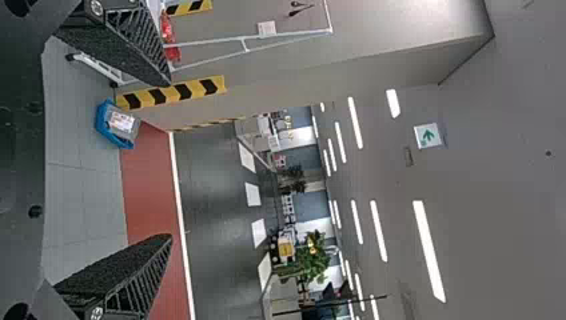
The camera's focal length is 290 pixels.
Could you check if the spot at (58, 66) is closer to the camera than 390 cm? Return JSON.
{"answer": true}
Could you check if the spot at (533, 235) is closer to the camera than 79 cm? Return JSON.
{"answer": false}
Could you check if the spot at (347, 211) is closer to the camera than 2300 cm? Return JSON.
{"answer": true}
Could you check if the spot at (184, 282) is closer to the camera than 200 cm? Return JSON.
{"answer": false}
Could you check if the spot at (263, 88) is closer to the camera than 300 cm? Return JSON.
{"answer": true}
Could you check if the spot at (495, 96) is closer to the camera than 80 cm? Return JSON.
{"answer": false}
